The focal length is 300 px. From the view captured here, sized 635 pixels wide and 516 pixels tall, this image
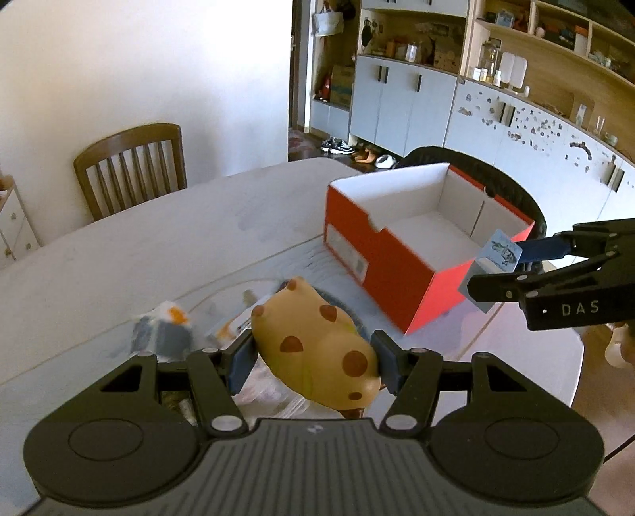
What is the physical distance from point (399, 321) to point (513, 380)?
29.6 cm

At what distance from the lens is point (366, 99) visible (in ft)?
7.544

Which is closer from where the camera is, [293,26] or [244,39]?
[244,39]

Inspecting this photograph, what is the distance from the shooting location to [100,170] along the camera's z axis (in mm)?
886

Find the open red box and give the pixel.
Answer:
(417,254)

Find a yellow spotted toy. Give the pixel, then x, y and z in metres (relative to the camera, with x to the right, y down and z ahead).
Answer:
(314, 345), at (0.000, 0.035, 0.125)

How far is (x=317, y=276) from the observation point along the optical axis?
0.426 metres

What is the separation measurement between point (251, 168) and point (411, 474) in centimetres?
147.4

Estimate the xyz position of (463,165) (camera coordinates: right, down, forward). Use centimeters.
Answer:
(43.4, -29.1, 75.5)

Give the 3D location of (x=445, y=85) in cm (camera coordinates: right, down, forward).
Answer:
(92.7, -127.2, 167.0)

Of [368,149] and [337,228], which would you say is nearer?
[337,228]

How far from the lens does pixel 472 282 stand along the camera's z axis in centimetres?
18.0

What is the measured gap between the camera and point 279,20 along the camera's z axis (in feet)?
3.167

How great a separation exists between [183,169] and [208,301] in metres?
0.922

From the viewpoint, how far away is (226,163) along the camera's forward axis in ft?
4.217

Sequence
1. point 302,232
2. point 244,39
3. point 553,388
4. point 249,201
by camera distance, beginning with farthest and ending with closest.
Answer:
1. point 244,39
2. point 249,201
3. point 302,232
4. point 553,388

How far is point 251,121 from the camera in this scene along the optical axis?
4.041 feet

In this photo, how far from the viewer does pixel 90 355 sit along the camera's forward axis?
29.3 cm

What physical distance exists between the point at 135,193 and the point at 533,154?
2182mm
